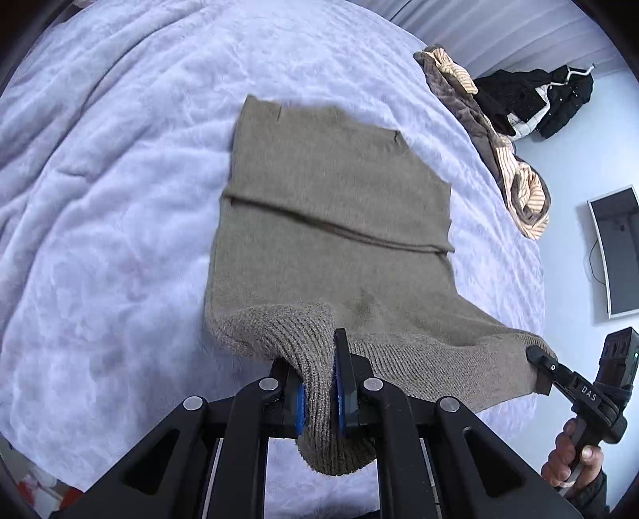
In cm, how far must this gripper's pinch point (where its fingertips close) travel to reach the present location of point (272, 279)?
17.3

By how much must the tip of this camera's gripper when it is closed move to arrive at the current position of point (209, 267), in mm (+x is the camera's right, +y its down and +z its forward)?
(-128, -38, 132)

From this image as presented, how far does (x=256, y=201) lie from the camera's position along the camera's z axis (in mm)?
299

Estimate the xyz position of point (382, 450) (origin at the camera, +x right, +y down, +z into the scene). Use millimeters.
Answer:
(16, 48, 52)

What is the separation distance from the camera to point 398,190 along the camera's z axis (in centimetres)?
40.5

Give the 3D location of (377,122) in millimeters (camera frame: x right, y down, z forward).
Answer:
(111, -293, 417)

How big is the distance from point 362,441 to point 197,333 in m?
0.234

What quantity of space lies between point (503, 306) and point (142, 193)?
30.94 inches

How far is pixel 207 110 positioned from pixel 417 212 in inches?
15.44

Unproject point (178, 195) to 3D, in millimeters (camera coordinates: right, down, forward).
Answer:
(-172, -90, 252)

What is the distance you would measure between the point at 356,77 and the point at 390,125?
175 mm

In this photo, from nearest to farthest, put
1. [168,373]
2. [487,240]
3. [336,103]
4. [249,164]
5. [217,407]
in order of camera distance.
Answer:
[217,407], [168,373], [249,164], [336,103], [487,240]

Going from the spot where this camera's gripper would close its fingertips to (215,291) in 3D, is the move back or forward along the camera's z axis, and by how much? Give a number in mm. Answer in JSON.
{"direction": "forward", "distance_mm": 129}

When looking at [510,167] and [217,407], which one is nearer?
[217,407]

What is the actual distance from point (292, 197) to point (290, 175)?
1.29 inches

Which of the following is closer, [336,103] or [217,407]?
[217,407]

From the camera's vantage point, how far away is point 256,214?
303mm

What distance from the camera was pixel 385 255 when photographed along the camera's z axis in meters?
0.371

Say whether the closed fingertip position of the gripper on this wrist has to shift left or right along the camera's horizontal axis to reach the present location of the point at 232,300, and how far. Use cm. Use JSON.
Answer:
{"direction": "left", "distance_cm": 10.0}

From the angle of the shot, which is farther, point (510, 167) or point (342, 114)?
point (510, 167)

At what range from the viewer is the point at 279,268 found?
30.0 centimetres

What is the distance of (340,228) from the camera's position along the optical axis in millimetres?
340

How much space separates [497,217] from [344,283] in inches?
22.46

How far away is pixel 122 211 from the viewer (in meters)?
0.219

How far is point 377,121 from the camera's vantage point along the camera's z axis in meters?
0.417

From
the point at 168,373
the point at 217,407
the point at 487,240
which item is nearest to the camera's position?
the point at 217,407

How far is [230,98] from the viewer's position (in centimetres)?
29.9
